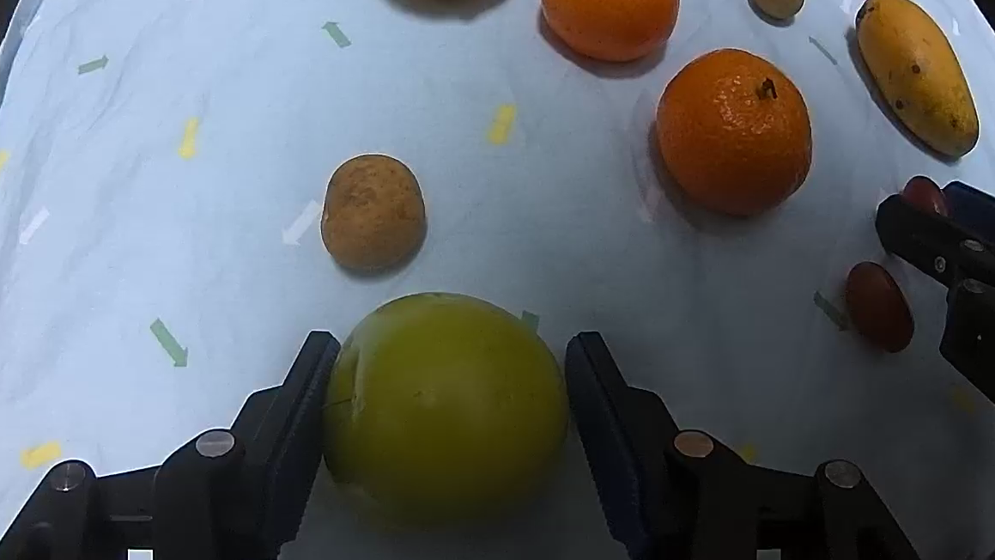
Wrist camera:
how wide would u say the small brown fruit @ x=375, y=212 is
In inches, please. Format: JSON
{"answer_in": 1}

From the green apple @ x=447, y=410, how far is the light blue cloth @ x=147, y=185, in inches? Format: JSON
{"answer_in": 5}

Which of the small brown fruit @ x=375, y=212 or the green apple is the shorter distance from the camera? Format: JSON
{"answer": "green apple"}

